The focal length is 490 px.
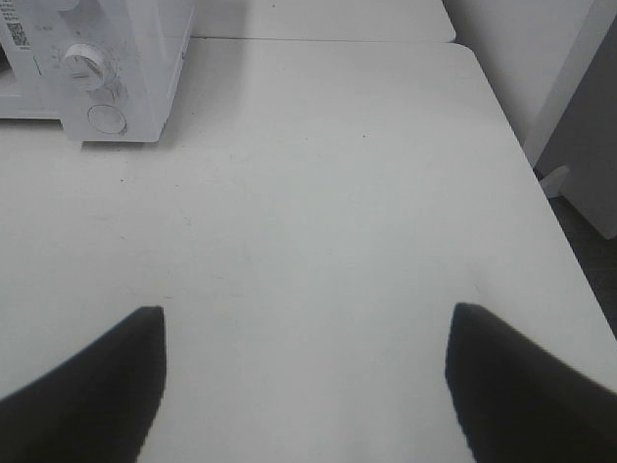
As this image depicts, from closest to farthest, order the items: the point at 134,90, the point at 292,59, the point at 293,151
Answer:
the point at 134,90 → the point at 293,151 → the point at 292,59

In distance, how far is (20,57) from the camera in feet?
1.41

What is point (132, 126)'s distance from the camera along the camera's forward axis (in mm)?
492

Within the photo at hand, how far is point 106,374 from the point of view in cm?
8.7

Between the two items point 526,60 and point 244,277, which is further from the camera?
point 526,60

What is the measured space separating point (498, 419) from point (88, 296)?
1.253ft

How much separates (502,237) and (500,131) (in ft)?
0.55

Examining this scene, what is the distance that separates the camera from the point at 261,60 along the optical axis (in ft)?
2.14

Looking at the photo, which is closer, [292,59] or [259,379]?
[259,379]

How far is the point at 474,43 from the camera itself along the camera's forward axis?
72.6 centimetres

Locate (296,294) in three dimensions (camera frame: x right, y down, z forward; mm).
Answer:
(-10, 53, 417)

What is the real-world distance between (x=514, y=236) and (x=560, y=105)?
0.637 feet

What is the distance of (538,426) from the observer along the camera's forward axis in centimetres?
8.3

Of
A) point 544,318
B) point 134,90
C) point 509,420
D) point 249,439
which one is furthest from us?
point 134,90

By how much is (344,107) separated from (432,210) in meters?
0.19

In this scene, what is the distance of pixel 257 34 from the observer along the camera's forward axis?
693mm

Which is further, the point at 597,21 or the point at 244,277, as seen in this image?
the point at 597,21

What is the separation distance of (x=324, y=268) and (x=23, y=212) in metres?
0.29

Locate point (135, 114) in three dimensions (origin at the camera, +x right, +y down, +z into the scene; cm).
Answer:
(-17.0, -11.6, 48.0)

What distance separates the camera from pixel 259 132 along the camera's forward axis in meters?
0.55

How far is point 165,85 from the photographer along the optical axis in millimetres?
518

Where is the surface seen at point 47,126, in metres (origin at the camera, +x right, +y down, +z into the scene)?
(-0.289, -0.116, 0.543)

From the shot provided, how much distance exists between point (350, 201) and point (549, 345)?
8.44 inches
